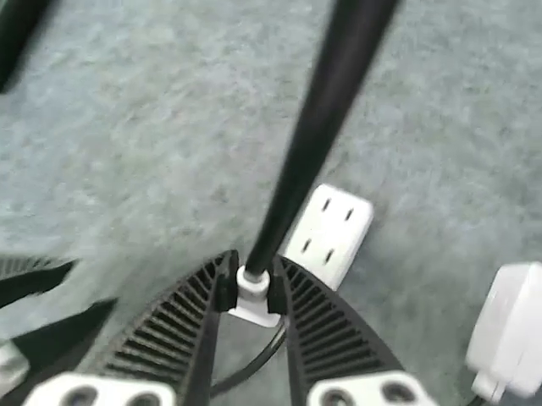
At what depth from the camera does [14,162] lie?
245 mm

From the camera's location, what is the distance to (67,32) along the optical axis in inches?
10.74

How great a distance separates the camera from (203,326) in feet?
0.307

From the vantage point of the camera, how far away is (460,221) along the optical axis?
19.5 cm

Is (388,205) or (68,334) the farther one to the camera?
(388,205)

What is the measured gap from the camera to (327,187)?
7.46 inches

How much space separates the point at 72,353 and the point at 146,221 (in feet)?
0.282

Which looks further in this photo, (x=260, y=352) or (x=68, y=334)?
(x=260, y=352)

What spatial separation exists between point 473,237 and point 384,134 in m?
0.072

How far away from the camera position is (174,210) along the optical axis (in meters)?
0.219

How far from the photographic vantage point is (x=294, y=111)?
0.746 ft

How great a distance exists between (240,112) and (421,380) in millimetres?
172

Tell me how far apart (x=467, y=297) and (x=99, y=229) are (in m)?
0.201

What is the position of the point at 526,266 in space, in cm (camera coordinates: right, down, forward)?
(10.3, 2.6, 16.0)

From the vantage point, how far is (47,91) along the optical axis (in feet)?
0.849

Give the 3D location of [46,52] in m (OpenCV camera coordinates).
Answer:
(-0.165, -0.107, 0.270)

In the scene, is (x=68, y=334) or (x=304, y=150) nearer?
(x=304, y=150)

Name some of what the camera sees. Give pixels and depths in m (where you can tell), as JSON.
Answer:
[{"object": "cord", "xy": [322, 127]}, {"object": "plug", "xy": [250, 301], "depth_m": 0.125}, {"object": "socket", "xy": [330, 236], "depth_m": 0.180}]
